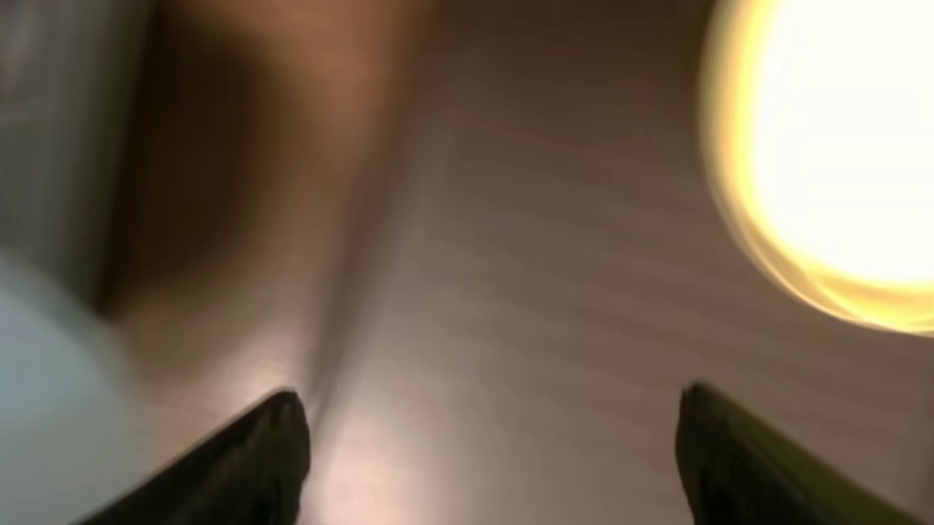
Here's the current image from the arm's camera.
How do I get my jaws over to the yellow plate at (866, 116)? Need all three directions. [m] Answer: right 0.156, up 0.011, forward 0.150
